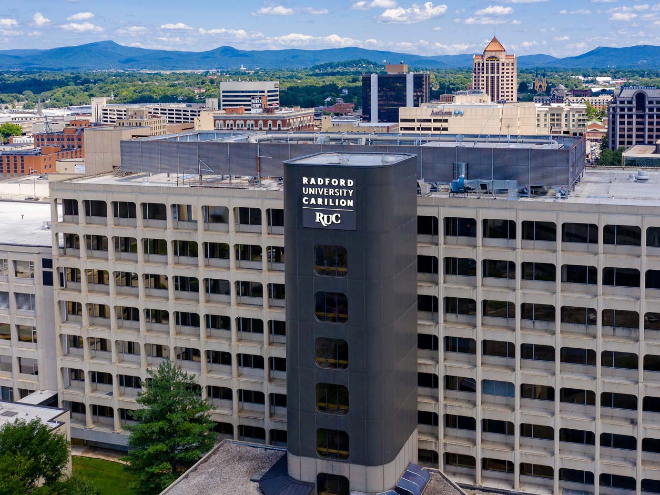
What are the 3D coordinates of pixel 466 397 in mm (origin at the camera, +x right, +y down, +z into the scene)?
(10770, 11849, 68258)

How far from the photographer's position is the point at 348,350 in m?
61.4

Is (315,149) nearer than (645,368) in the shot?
No

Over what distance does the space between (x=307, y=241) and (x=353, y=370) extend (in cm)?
970

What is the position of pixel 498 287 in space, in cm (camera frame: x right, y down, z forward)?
(1280, 304, 6584)

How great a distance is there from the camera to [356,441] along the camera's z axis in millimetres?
62012

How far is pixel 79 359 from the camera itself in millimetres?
80254

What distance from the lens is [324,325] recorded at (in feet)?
203

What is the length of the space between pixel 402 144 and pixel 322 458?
29713 mm

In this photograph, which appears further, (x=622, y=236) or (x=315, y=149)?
(x=315, y=149)

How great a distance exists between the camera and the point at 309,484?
6358 cm

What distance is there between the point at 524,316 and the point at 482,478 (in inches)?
538

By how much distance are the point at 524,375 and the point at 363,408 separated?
13.0 metres

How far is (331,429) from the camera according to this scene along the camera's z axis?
206 feet

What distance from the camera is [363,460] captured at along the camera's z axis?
61965 millimetres

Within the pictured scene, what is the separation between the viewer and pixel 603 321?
63398 millimetres

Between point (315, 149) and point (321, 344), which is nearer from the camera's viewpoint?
point (321, 344)

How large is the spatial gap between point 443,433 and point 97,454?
107ft

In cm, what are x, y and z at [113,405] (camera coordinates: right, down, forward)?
(-1939, 1416, 7871)

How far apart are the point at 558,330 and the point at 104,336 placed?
39854 millimetres

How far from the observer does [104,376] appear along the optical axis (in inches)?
3159
